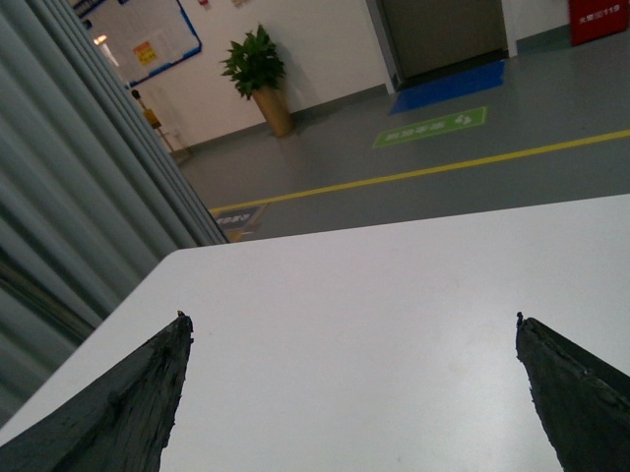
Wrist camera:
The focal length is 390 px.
camera range to pixel (34, 265) - 918 millimetres
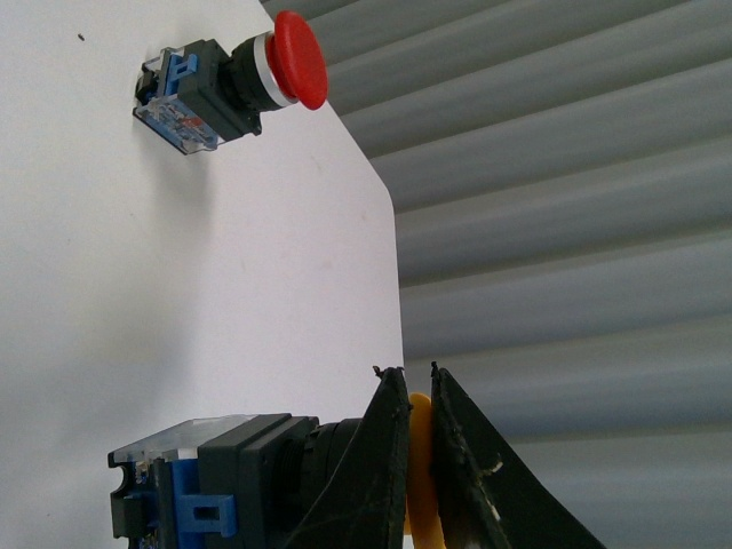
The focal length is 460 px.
camera range to pixel (135, 204) - 187 millimetres
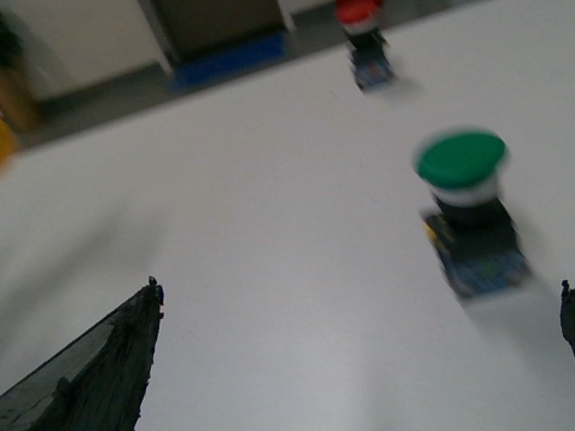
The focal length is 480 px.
camera range to pixel (230, 321) - 282 millimetres
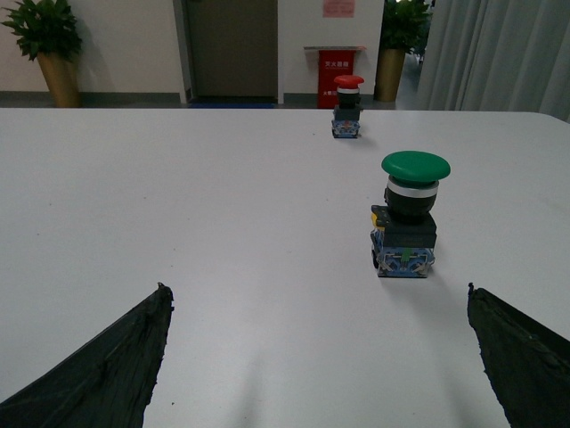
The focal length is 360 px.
camera range to pixel (488, 91) - 1199 millimetres
